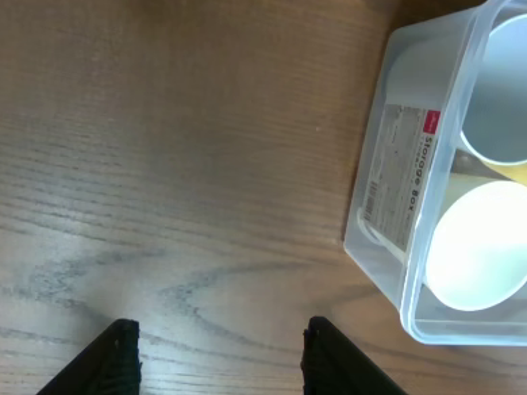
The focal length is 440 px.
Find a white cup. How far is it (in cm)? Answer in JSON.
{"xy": [488, 240], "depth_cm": 24.3}
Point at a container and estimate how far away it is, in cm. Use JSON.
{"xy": [414, 144], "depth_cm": 24.0}
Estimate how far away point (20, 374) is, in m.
0.304
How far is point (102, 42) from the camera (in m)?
0.260
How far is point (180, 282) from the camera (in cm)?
30.9
